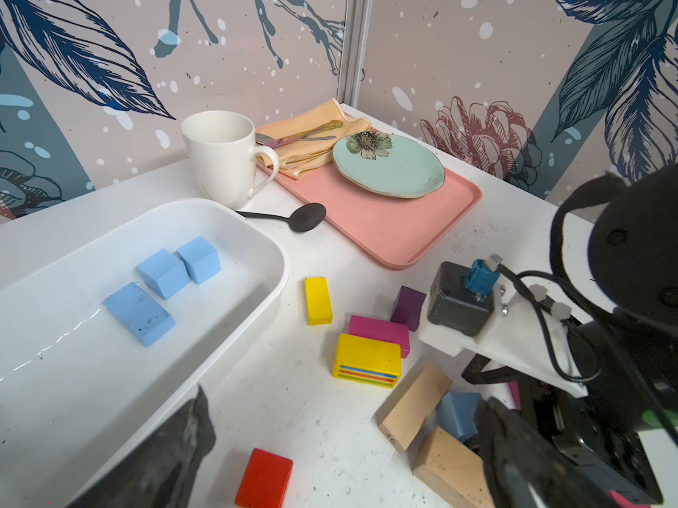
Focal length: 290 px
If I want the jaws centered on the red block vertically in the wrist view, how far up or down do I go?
down: 12.3 cm
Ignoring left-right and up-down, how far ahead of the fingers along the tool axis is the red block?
4.1 cm
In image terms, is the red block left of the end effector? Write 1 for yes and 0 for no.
1
